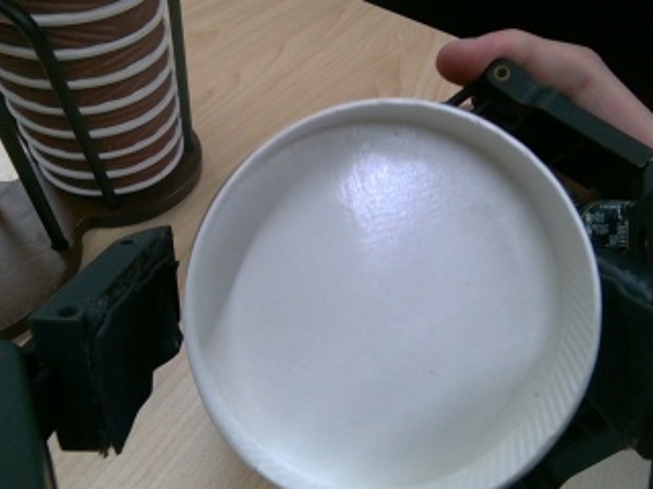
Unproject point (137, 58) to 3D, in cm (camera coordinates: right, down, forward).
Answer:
(-8.8, -8.7, 20.1)

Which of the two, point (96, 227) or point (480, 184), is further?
point (96, 227)

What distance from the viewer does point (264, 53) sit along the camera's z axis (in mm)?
397

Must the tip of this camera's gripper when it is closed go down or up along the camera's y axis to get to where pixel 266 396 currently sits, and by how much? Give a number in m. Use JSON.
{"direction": "down", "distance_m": 0.018}

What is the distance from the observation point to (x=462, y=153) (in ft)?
0.251

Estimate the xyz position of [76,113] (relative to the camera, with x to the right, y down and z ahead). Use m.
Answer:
(-0.113, -0.060, 0.194)

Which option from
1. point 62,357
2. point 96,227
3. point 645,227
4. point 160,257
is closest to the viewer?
point 62,357

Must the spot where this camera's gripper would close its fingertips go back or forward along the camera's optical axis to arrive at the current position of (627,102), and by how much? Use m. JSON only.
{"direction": "forward", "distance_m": 0.029}

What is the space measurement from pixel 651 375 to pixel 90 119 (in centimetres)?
22.6

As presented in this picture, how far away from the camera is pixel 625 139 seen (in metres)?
0.127

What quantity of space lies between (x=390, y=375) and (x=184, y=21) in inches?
17.39

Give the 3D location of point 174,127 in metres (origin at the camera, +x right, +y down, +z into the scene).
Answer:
(-0.089, -0.069, 0.255)

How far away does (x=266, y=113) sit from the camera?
34.1 cm

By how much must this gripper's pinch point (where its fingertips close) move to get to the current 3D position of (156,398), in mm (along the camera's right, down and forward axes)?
(-82, 63, 84)

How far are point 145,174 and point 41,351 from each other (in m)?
0.203

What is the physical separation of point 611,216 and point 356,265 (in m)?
0.089

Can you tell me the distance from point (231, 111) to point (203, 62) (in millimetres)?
75

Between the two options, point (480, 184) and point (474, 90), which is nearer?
point (480, 184)

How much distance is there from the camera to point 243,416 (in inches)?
2.88

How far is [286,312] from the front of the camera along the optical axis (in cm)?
7.7

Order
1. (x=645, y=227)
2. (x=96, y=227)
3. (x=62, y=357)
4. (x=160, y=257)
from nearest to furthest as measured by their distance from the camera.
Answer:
(x=62, y=357) < (x=160, y=257) < (x=645, y=227) < (x=96, y=227)

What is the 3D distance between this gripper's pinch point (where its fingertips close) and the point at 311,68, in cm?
32.4

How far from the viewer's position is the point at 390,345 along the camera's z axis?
2.98 inches

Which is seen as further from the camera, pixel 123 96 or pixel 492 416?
pixel 123 96

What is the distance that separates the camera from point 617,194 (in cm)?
13.4

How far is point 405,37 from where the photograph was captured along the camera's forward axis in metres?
0.452

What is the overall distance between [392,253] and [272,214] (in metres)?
0.022
